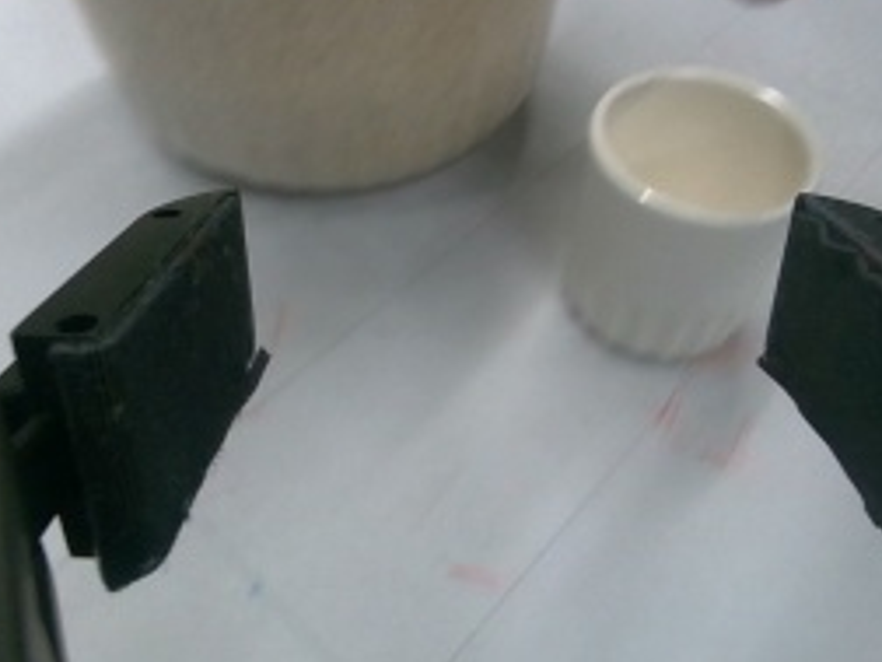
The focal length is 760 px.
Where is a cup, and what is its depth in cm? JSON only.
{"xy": [701, 141], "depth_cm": 23.8}
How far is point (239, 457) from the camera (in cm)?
22.1
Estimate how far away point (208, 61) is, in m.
0.220
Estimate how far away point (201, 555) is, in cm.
20.3
